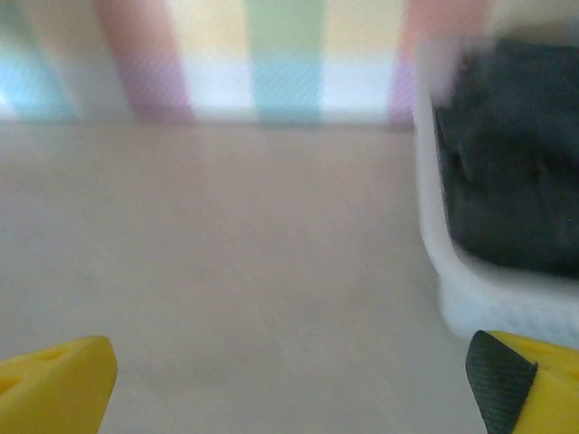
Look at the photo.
Operator: Figure out the three-component gripper-frame offset to the dark cloth at (509, 122). Report lengths in millimeters. Return JSON. Count right and up and forward as positive.
Robot: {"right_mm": 177, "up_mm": 17, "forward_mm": 220}
